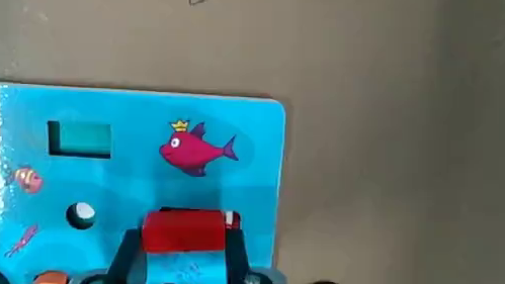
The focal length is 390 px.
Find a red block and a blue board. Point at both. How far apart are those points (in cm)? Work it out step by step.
Red block: pixel (177, 229), depth ≈ 14.7 cm
Blue board: pixel (116, 169), depth ≈ 15.8 cm
Gap in the image plane ≈ 3.3 cm
Depth gap = 15.8 − 14.7 = 1.1 cm
Total distance = √(gap in the image plane² + depth gap²) = √(3.3² + 1.1²) = 3.5 cm
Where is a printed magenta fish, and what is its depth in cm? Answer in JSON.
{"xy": [188, 153], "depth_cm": 15.6}
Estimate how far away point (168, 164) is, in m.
0.157
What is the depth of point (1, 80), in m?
0.155
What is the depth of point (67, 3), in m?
0.149
